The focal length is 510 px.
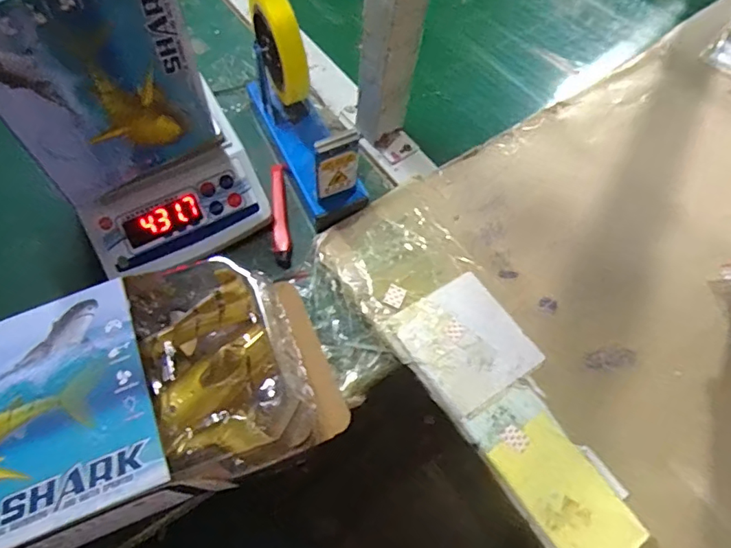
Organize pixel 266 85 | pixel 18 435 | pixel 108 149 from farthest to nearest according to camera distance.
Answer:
pixel 266 85, pixel 108 149, pixel 18 435

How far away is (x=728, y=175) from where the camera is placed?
59.1cm

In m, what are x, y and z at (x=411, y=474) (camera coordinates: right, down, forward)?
(0.088, 0.413, 1.118)

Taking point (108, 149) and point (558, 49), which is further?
point (558, 49)

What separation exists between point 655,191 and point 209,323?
0.472 meters

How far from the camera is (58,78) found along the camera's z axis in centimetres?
32.4

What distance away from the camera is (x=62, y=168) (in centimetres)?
39.0

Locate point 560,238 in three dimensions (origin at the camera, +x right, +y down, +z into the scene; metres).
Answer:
(0.189, -0.037, 0.534)

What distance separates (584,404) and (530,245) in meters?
0.151

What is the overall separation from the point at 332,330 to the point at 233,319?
104 millimetres

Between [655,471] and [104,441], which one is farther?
[655,471]

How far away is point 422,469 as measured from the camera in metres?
1.118

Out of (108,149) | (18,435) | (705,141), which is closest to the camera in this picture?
(18,435)

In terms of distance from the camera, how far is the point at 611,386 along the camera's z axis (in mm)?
478

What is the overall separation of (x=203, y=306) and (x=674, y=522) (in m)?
0.395

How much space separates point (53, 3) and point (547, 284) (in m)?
0.465

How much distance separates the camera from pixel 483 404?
453mm

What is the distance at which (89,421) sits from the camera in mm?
322

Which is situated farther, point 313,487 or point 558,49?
point 313,487

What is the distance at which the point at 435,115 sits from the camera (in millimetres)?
600

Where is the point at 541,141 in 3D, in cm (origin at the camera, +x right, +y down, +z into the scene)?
(19.2, -15.0, 58.8)

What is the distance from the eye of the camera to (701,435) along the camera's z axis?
46.7cm

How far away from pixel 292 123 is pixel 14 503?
1.361 feet
